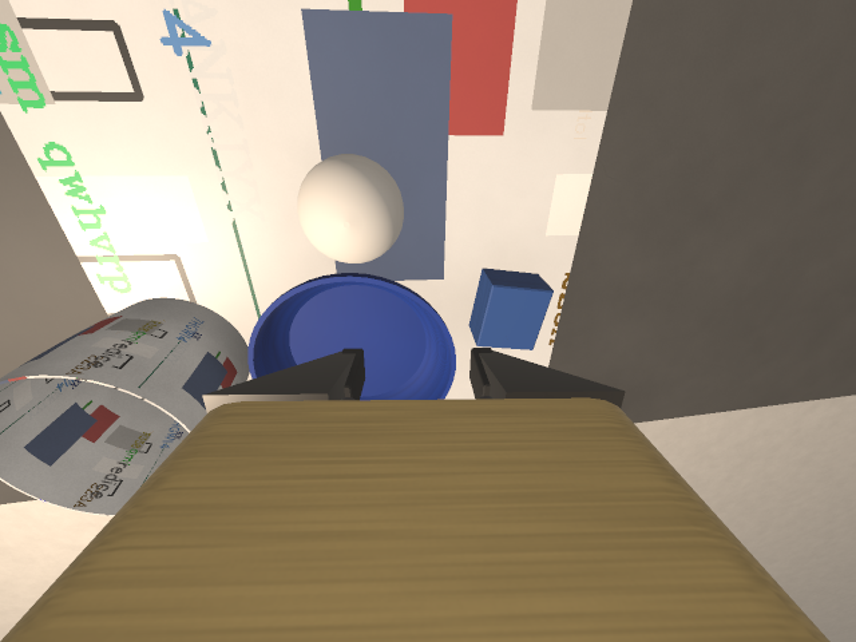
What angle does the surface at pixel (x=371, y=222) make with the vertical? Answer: 65°
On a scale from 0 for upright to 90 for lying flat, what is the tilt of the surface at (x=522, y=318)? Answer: 90°
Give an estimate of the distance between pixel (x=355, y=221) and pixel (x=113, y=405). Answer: 8 inches
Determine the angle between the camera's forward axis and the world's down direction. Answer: 31°
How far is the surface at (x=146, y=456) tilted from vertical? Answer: 4°
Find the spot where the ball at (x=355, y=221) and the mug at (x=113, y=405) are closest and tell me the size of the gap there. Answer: 3 inches
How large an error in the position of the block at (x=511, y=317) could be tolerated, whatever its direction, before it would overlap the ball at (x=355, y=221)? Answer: 2 inches
